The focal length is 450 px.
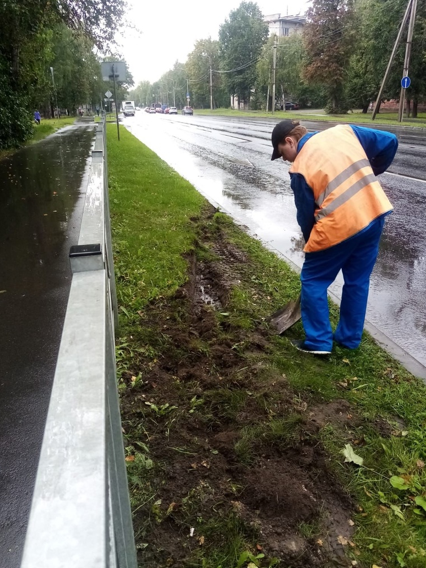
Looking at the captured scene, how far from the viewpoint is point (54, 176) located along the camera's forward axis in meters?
11.5

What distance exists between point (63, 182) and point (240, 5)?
7804 cm

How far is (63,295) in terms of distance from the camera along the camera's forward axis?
14.8 ft

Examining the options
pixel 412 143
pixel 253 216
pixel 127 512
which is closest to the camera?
pixel 127 512

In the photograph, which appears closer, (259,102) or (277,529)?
(277,529)

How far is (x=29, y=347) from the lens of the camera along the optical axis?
360cm

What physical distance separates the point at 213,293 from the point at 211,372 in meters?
1.56

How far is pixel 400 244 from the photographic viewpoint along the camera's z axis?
636 centimetres

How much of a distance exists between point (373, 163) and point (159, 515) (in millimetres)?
2859

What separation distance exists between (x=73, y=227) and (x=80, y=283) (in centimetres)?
579

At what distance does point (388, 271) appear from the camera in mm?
5445

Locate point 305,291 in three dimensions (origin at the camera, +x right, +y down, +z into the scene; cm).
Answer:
(72, 6, 349)

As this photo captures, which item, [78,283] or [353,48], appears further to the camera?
[353,48]

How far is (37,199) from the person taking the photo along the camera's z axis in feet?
29.1

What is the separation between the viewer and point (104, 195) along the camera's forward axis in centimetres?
347

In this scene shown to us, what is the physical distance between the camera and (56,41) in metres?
30.9

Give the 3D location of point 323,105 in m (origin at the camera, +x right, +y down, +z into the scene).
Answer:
(15.99, -25.76, 64.43)

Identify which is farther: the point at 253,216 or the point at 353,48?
the point at 353,48

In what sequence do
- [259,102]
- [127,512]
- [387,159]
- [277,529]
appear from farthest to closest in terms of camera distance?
[259,102]
[387,159]
[277,529]
[127,512]

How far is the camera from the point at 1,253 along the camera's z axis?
18.9 feet

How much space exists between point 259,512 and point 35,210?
717 cm

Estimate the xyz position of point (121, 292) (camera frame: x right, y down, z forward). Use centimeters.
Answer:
(-91, 8, 447)

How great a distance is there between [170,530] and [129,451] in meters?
0.55
